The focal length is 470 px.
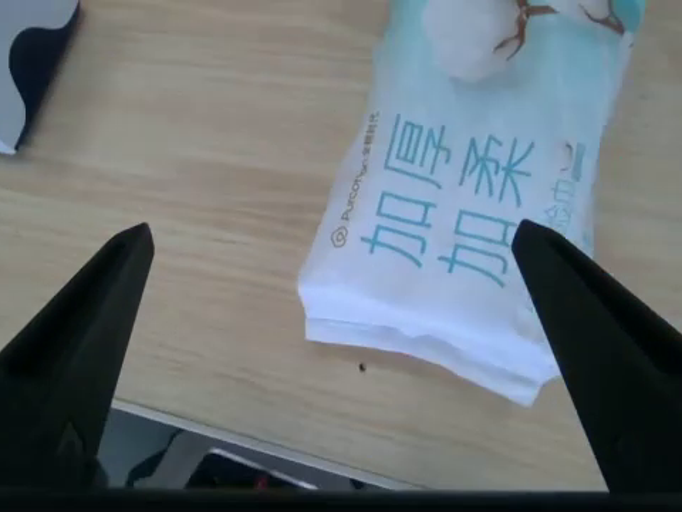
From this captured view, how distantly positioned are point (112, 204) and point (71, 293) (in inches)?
7.51

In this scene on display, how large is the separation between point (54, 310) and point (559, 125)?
17.8cm

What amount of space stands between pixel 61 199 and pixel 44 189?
1.4 centimetres

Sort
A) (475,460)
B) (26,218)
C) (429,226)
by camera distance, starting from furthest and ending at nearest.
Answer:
(26,218) > (475,460) > (429,226)

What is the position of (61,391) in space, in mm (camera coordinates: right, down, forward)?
(-45, 22, 71)

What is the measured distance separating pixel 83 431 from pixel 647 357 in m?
0.101

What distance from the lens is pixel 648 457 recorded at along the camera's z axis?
0.261 feet

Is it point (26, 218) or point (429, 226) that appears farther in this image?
point (26, 218)

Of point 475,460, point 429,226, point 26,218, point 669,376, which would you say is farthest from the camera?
point 26,218

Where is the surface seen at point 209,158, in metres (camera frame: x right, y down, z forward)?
(-0.074, -0.054, 0.255)

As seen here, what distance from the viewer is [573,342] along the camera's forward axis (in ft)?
0.325

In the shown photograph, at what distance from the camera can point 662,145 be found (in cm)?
23.4

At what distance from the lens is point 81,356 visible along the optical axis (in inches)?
3.06

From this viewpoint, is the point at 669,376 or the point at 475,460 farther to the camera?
the point at 475,460

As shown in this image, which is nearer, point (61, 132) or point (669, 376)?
point (669, 376)

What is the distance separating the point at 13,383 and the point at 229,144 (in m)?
0.204

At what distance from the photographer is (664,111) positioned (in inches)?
9.34

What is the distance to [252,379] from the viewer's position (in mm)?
231

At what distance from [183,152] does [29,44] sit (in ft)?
0.351

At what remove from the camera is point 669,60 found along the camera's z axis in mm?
241

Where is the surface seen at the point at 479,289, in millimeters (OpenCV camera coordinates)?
(50, 12, 173)

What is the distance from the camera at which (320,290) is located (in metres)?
0.184

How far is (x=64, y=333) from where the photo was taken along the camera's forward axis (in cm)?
8.1
